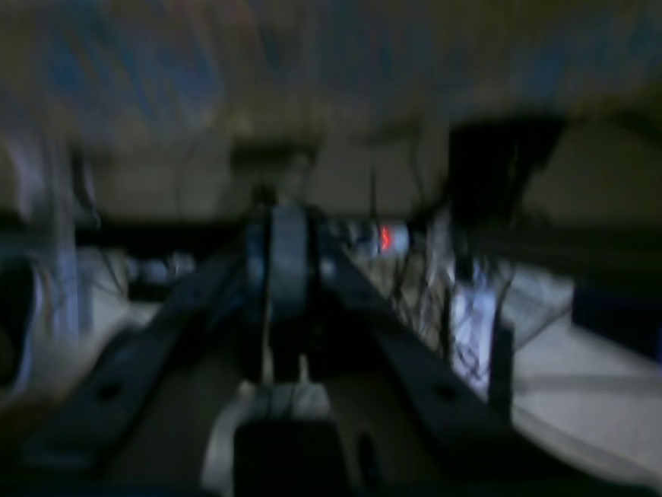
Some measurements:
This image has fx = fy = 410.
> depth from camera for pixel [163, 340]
0.069 m.
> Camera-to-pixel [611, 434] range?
0.813 m.
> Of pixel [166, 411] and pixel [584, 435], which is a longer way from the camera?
Pixel [584, 435].
